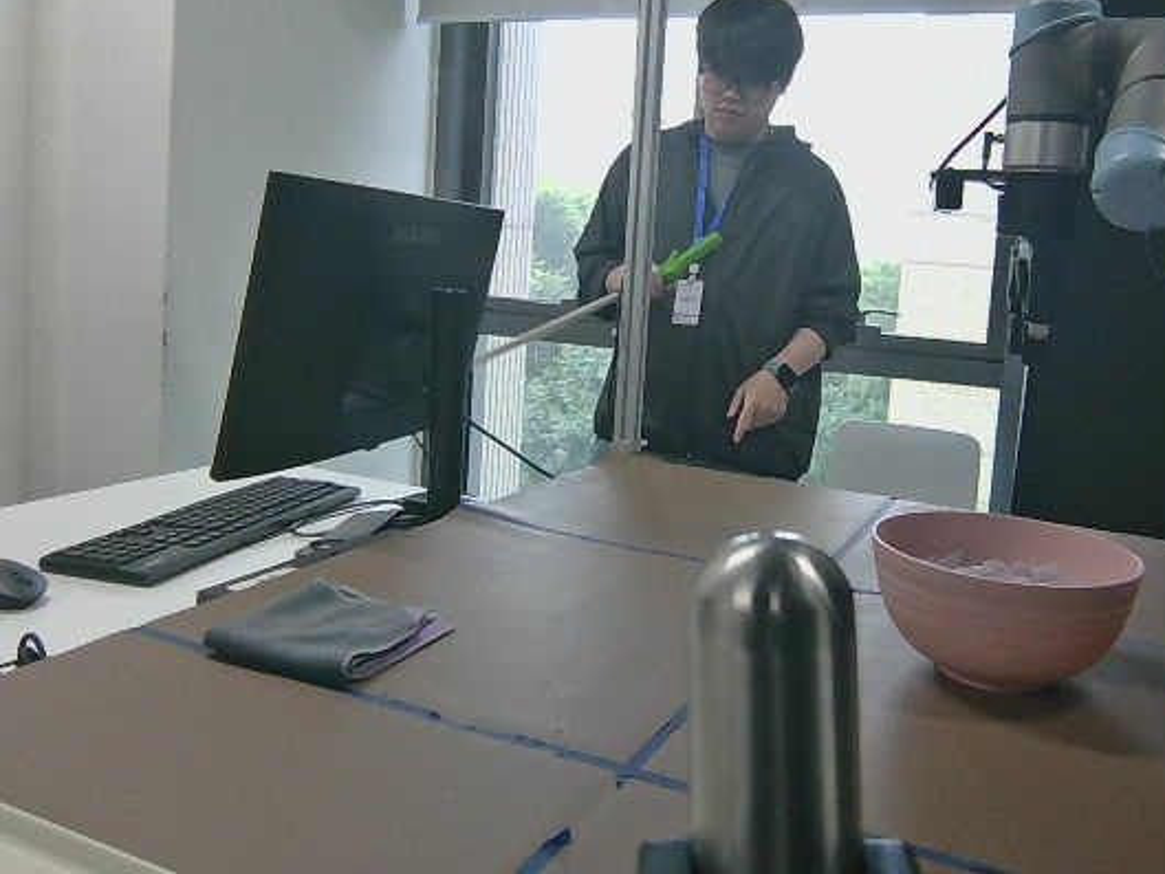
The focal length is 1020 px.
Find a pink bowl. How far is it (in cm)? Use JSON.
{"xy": [1000, 632], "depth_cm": 69.0}
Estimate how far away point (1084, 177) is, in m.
0.922
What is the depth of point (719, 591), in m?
0.140
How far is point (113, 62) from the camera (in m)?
2.254
